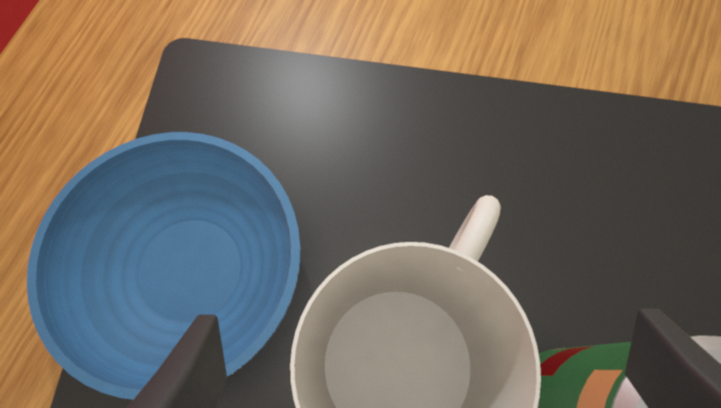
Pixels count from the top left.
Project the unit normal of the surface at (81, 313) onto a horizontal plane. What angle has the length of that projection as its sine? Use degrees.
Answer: 49
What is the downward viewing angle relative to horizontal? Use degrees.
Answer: 72
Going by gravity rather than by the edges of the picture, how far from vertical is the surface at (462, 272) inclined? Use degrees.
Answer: 1
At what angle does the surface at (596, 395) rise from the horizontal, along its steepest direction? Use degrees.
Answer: 90
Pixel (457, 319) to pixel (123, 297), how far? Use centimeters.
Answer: 17.3
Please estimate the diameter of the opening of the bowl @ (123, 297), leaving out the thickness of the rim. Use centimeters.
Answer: 12.0
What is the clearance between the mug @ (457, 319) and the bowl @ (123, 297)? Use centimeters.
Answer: 1.8
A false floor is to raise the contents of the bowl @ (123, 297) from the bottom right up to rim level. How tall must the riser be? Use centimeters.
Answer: 3.6
